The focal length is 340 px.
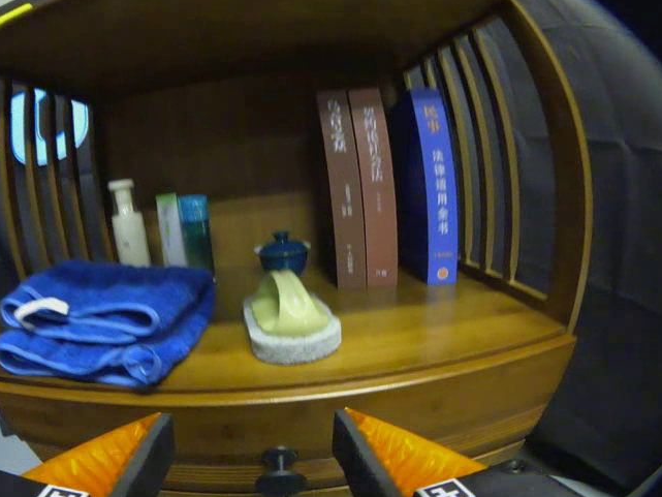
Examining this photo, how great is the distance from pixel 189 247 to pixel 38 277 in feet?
0.677

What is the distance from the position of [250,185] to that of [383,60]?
1.084 feet

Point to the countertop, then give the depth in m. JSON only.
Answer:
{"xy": [410, 336], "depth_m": 0.272}

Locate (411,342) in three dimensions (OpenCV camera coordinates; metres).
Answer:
(0.069, 0.085, 0.262)

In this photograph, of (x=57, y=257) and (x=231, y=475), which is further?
(x=57, y=257)

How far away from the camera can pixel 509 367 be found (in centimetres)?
22.2

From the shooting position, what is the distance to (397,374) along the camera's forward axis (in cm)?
22.1

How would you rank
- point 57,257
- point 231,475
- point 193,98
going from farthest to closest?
point 193,98 → point 57,257 → point 231,475

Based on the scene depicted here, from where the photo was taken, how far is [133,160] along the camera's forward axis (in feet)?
1.565

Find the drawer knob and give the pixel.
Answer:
[280,472]

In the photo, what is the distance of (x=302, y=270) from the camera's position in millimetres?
453

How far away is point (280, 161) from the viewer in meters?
0.520

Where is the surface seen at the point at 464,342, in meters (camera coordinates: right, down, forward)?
(0.114, 0.083, 0.254)

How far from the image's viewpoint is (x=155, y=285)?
263mm

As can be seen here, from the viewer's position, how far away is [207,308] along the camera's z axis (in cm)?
31.9

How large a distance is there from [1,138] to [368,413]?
1.498 feet

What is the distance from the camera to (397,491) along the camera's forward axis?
7.0cm

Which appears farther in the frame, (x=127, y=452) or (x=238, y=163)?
(x=238, y=163)

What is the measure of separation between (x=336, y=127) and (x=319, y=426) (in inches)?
13.18
